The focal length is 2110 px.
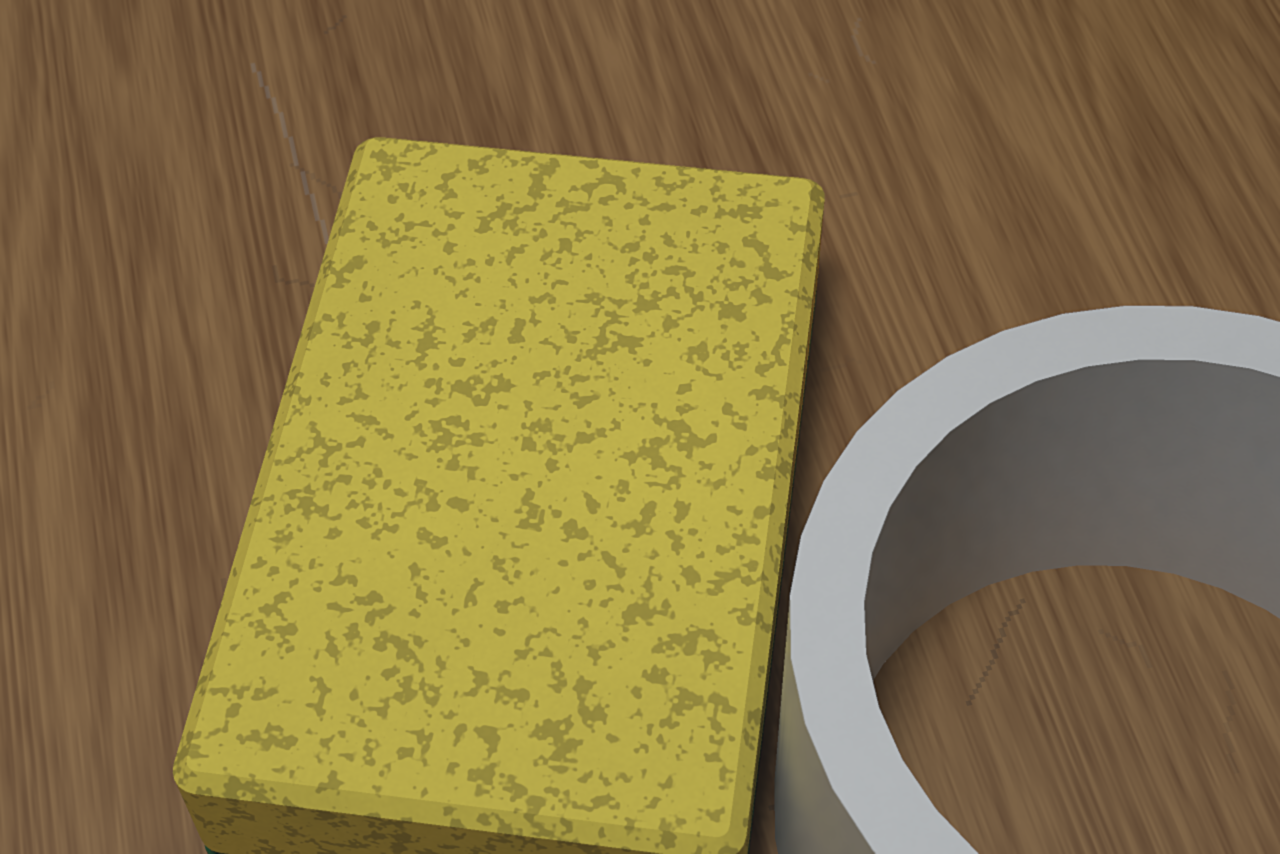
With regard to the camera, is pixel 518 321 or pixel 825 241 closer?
pixel 518 321

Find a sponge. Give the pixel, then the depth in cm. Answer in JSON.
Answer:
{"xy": [517, 517], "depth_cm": 26.9}

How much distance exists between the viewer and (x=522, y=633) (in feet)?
0.852

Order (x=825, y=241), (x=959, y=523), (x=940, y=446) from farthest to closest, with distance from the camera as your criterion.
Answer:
(x=825, y=241), (x=959, y=523), (x=940, y=446)

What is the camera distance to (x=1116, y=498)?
0.923 ft

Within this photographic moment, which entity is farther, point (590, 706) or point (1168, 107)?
point (1168, 107)

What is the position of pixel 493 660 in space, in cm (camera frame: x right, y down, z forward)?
(-1.8, 2.8, 25.8)

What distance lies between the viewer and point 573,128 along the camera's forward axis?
344 mm

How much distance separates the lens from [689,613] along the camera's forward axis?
26.1cm

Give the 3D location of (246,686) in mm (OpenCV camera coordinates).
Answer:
(-48, 31, 256)

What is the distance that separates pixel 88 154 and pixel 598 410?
0.114 metres

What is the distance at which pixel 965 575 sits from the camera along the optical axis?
0.287m

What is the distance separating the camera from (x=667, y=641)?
25.9 cm

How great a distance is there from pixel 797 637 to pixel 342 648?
0.194ft

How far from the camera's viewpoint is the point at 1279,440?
0.264m

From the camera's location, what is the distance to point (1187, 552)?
0.289 metres

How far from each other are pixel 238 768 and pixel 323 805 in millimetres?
11

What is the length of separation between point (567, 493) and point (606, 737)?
1.38 inches
